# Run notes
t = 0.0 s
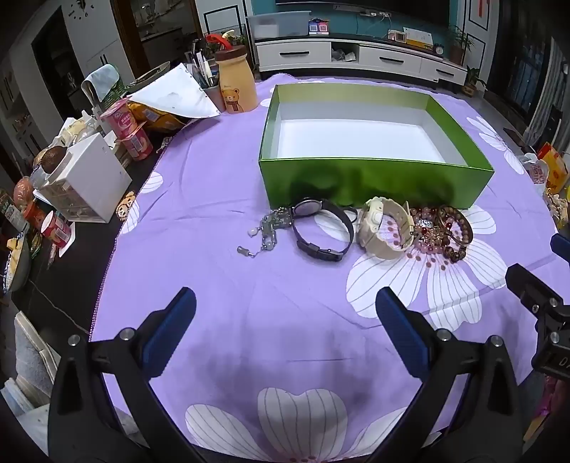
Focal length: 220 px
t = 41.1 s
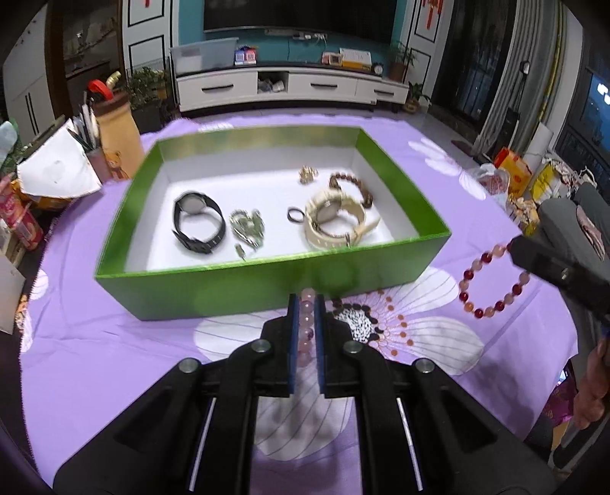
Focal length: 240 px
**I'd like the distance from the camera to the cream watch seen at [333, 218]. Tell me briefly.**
It's 26.5 cm away.

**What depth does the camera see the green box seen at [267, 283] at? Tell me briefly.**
The camera is 15.4 cm from the green box seen at [267, 283].

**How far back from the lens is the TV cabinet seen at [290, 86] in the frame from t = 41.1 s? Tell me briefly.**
152.9 cm from the camera.

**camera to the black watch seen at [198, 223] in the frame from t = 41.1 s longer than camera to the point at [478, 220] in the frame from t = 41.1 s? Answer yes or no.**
no

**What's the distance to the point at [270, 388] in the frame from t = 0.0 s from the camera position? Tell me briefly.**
Looks like 14.8 cm.

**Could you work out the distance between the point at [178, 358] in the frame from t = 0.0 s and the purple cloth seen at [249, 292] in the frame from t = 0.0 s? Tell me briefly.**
I'd say 10.2 cm.

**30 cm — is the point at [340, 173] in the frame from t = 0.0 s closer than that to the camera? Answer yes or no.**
yes

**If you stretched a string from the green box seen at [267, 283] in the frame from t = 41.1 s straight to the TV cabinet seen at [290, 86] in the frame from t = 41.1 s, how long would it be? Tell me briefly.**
approx 184.5 cm

